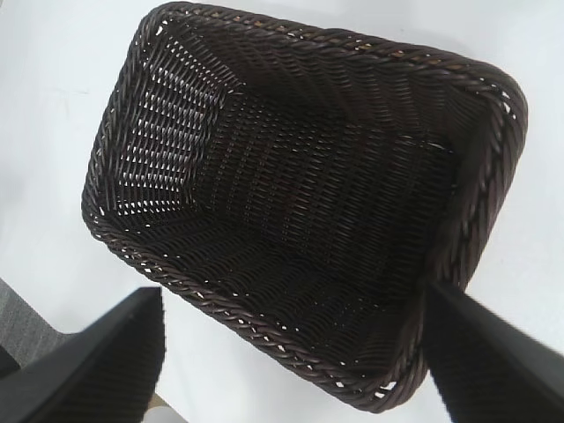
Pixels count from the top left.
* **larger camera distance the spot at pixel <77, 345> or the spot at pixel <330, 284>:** the spot at pixel <330, 284>
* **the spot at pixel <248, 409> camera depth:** 373mm
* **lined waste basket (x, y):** no lined waste basket visible
